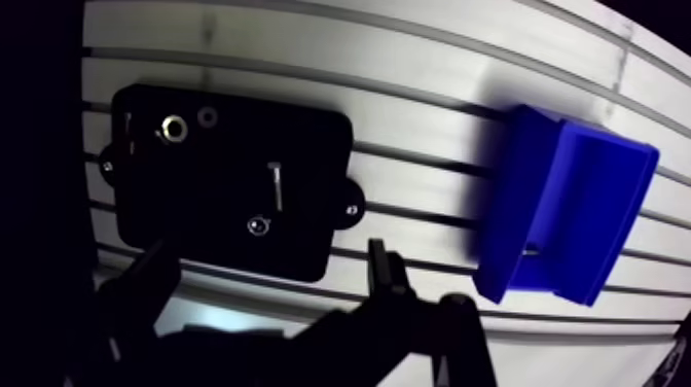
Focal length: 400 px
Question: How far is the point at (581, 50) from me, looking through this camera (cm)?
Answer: About 26.6 cm

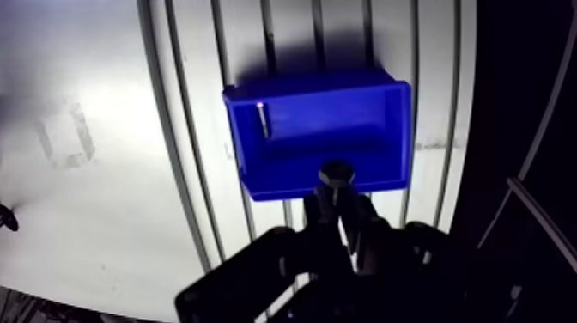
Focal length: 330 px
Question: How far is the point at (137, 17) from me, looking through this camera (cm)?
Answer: About 29.5 cm

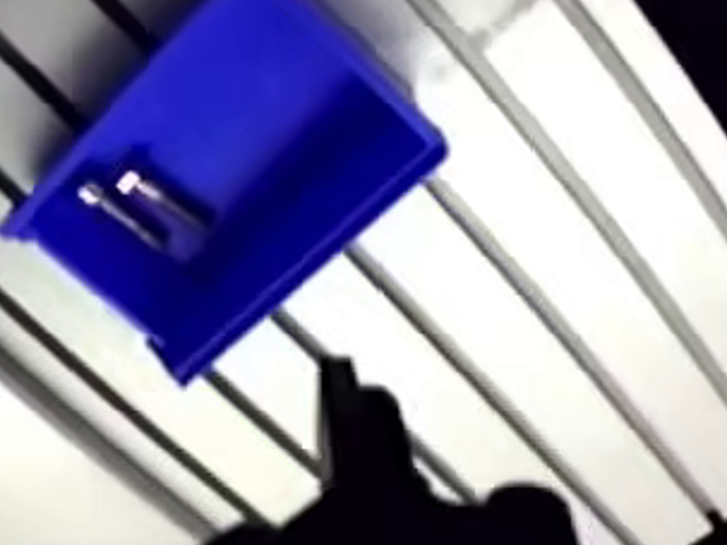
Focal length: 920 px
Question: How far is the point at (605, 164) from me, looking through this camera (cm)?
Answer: About 41.7 cm

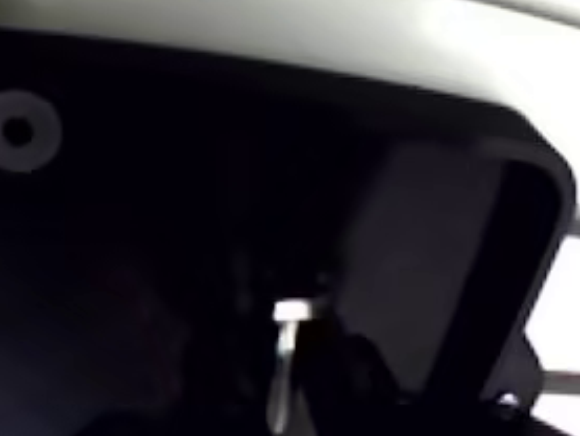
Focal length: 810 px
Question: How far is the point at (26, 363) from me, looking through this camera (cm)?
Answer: About 18.0 cm

